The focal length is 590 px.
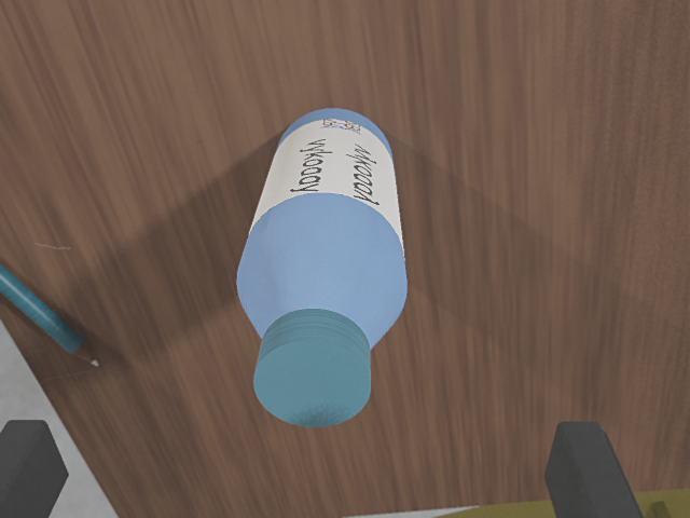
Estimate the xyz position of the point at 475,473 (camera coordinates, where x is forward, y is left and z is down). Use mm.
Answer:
(382, -84, 138)

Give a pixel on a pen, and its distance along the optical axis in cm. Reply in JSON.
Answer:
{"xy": [43, 315], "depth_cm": 31.1}

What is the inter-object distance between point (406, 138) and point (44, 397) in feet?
0.876

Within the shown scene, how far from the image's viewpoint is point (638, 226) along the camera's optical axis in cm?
28.5

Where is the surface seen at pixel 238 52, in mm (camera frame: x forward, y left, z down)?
(246, 44, -86)

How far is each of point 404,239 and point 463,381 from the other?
0.332ft

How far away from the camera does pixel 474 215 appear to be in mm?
284

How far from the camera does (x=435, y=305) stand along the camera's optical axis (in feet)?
1.025

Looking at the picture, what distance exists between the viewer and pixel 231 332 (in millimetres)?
325

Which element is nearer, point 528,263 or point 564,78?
point 564,78

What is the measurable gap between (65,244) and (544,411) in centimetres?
28.2

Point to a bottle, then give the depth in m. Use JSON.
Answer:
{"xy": [323, 268], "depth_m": 0.164}

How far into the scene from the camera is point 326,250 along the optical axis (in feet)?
0.548

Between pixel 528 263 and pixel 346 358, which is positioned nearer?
pixel 346 358

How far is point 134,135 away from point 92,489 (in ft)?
0.865

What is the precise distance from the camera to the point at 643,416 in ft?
1.153

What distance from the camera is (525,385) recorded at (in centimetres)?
34.1

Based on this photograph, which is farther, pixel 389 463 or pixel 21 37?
pixel 389 463

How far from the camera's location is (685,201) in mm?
277
